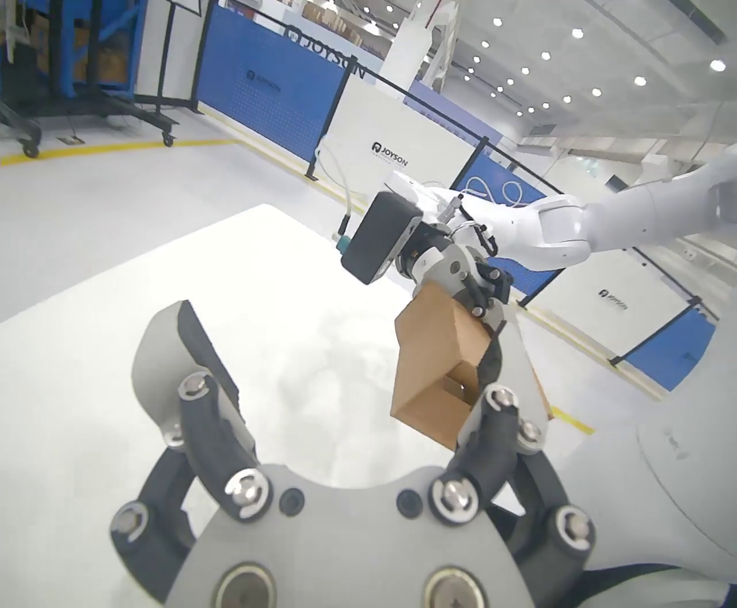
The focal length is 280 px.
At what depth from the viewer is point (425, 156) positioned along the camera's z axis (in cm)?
272.3

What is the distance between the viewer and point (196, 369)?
0.262 ft

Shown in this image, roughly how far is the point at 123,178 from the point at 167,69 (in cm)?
183.0

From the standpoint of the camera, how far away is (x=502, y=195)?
269.9 cm

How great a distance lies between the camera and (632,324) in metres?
3.024

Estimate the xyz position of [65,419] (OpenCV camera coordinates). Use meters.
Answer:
(-0.263, 0.101, 0.232)

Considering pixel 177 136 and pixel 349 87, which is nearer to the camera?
pixel 177 136

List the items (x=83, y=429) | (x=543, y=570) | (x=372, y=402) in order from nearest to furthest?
(x=543, y=570), (x=83, y=429), (x=372, y=402)

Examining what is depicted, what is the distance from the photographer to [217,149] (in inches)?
98.61

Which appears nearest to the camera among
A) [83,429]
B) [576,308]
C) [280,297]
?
[83,429]

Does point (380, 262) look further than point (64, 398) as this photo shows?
No

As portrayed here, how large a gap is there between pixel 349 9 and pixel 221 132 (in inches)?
159.10

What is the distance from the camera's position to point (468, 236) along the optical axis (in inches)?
12.46

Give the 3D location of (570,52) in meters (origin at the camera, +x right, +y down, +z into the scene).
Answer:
(3.584, -4.218, 4.046)

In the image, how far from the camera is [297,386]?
0.388 metres

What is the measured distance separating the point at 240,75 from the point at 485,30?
189.24 inches

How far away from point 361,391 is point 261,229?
0.436 m

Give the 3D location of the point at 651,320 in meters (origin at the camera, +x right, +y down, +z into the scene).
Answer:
(3.441, 0.130, 2.930)

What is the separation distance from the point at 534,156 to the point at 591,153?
996 mm

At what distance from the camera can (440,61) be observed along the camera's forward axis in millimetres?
4791

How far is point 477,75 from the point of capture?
5315mm

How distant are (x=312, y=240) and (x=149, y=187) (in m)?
1.529

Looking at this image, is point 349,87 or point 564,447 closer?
point 564,447
